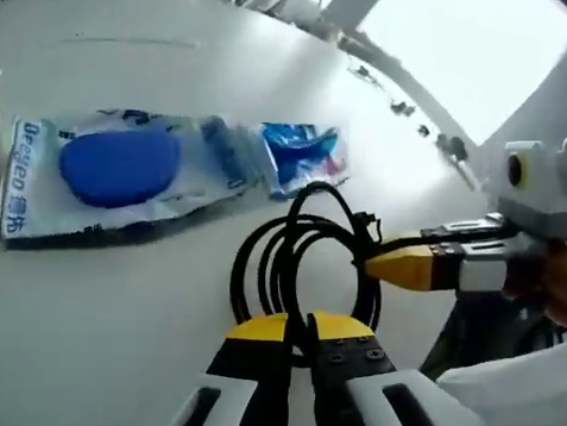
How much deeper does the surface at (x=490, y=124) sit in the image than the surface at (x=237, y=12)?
74.9 cm
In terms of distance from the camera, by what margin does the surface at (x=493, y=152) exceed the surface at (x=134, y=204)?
128.6 cm
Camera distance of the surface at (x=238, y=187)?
20.1 cm
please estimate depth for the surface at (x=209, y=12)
54.5 cm
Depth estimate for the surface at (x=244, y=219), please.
21.2 cm
